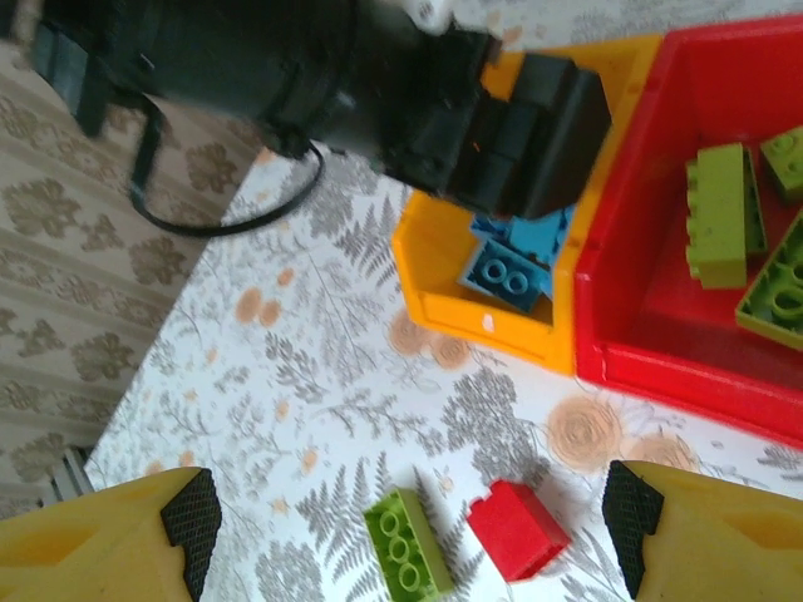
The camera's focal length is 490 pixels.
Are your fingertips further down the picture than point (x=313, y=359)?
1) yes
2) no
1
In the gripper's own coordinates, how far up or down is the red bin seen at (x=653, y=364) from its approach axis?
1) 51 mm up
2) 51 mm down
2
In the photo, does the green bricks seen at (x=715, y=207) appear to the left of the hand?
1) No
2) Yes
1
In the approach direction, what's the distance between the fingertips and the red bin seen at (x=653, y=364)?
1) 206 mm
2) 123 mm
2
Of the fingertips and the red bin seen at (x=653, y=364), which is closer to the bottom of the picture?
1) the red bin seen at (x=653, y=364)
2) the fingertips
2
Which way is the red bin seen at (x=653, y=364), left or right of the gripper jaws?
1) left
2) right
2
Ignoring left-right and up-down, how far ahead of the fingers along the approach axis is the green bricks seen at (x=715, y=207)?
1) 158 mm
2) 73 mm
1
